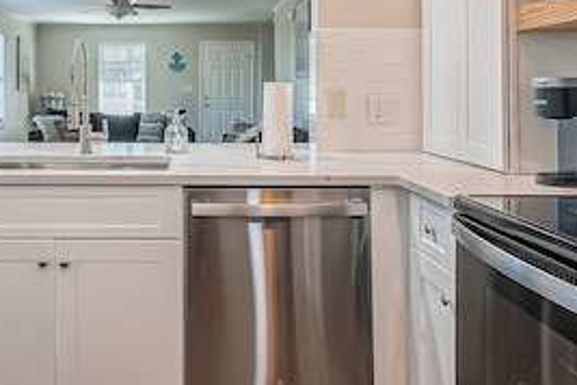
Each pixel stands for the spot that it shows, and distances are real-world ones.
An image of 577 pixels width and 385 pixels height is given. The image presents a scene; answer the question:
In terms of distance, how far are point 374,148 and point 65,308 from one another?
4.55ft

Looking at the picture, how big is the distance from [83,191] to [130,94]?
8.97 metres

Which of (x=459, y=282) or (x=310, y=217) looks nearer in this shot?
(x=459, y=282)

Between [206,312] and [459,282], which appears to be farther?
[206,312]

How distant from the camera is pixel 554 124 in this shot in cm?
207

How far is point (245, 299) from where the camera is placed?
6.61 ft

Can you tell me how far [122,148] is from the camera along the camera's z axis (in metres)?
2.66

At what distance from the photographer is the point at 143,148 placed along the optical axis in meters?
2.70

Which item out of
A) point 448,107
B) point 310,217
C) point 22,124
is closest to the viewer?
point 310,217

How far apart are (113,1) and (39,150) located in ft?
14.3

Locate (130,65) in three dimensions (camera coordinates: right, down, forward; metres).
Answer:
(-2.78, -2.21, 10.36)

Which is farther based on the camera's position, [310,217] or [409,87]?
[409,87]

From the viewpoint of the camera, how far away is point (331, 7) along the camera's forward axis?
8.36 feet

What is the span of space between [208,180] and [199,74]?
8955mm

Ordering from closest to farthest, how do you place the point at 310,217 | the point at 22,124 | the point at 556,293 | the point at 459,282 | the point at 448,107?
the point at 556,293 → the point at 459,282 → the point at 310,217 → the point at 448,107 → the point at 22,124

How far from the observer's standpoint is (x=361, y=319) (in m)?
2.09

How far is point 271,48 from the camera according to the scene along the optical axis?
10497mm

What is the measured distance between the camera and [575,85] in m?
1.80

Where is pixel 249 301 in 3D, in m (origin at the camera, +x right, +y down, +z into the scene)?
(-0.14, 0.33, 2.02)

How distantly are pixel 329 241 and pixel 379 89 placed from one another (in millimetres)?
858

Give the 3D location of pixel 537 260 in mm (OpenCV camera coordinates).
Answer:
(438, 111, 1267)

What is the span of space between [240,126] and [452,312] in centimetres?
612

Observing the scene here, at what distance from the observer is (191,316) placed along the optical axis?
200cm
